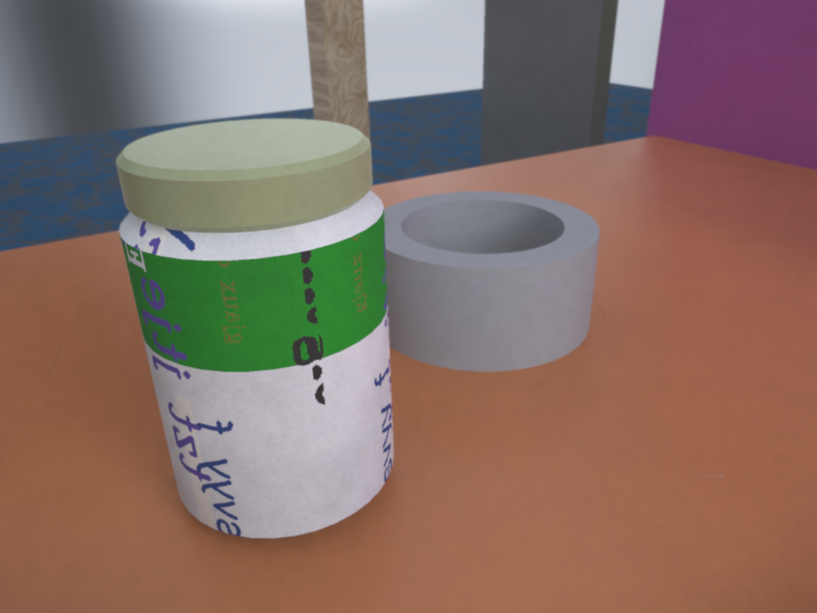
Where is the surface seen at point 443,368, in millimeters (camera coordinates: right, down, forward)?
(15, 27, 286)

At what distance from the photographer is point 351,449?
0.191 metres

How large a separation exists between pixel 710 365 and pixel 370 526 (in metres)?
0.167

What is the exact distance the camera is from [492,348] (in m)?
0.278

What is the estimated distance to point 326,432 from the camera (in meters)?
0.182

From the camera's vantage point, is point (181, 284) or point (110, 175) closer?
point (181, 284)

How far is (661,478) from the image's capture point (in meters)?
0.221

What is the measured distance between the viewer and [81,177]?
10.255 ft

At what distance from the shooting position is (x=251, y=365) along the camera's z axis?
16.7 cm

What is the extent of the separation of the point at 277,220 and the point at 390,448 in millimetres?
92

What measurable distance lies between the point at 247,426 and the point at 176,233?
5.4 cm

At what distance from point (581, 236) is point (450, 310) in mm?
70

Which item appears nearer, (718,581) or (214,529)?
(718,581)

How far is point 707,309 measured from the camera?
1.084 ft

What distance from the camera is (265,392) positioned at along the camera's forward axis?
0.559 feet

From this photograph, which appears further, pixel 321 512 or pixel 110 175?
pixel 110 175

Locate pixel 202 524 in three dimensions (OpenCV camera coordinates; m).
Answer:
(-0.064, 0.068, 0.206)
